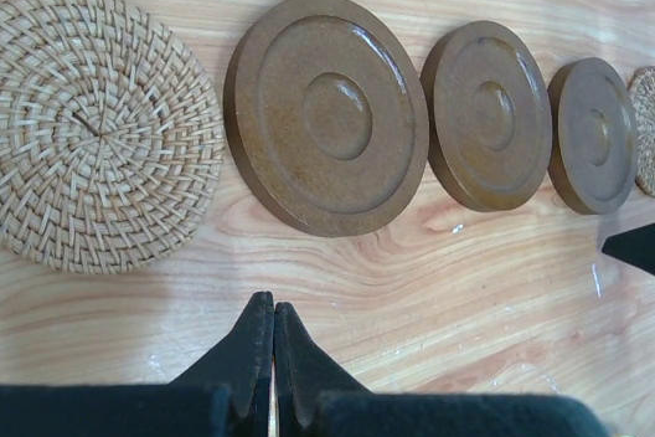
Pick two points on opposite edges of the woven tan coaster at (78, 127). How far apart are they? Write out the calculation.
Real span: about 9.8 cm
Opposite edges: (17, 253), (138, 10)
Apparent span = sqrt((138 - 17)^2 + (253 - 10)^2) = 271 px
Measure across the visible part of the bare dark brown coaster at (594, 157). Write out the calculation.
Real span: about 10.7 cm
Opposite edges: (593, 58), (593, 212)
Apparent span = 212 - 58 = 154 px
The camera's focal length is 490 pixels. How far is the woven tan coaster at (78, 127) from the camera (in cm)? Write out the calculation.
Depth = focal length * real span / apparent span = 490 * 9.8 / 271 = 17.7 cm
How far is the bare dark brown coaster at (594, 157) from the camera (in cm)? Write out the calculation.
Depth = focal length * real span / apparent span = 490 * 10.7 / 154 = 34.0 cm
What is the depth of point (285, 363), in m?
0.093
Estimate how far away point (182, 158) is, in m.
0.188
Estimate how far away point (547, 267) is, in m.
0.320
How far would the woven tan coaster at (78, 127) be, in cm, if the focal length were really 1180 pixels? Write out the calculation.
Depth = focal length * real span / apparent span = 1180 * 9.8 / 271 = 42.7 cm
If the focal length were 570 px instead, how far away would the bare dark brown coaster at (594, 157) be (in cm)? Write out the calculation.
Depth = focal length * real span / apparent span = 570 * 10.7 / 154 = 39.6 cm
